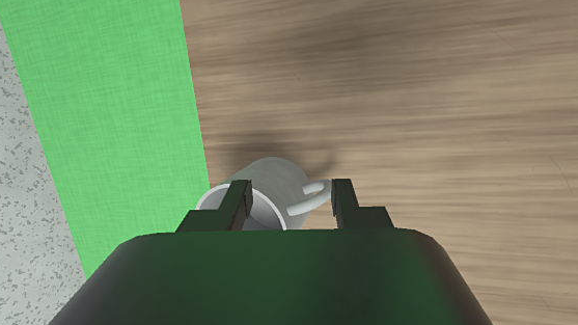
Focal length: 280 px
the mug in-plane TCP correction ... Left by 2 centimetres, then down by 4 centimetres
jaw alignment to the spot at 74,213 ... Left by 31 centimetres, then down by 14 centimetres
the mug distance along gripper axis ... 6 centimetres
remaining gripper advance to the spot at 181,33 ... 17 centimetres
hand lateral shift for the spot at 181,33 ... Left by 12 centimetres
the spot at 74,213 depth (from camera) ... 39 centimetres
